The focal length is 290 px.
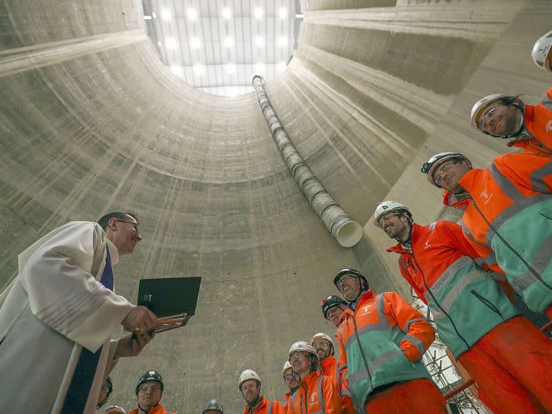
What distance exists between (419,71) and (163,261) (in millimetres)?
5479

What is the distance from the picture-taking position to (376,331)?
95.8 inches

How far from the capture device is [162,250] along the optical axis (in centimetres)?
553

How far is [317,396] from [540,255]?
7.73 ft

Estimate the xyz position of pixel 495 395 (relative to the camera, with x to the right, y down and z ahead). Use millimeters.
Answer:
(1393, 1195, 1886)

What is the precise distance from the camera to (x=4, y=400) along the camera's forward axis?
116cm

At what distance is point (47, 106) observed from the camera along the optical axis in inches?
192

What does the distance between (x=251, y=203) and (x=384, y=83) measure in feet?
12.2

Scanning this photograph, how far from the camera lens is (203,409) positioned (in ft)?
13.2

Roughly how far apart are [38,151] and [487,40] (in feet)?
21.1

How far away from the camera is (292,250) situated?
5891 millimetres

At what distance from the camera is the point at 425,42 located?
15.1 ft

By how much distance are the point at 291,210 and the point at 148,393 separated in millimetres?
4250

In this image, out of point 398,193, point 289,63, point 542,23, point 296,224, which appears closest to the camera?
point 542,23

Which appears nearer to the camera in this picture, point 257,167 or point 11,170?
point 11,170

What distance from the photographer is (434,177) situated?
2752mm

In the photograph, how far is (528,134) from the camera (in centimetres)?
200

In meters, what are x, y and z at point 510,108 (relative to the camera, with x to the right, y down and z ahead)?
(1.67, -0.70, 2.12)

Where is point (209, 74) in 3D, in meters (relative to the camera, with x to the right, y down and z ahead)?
(-4.24, -8.34, 18.39)

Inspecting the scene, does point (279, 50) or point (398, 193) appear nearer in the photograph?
point (398, 193)

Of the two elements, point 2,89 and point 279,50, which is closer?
point 2,89

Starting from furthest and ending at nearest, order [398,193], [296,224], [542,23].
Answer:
[296,224]
[398,193]
[542,23]

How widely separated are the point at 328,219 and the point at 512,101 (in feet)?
12.5
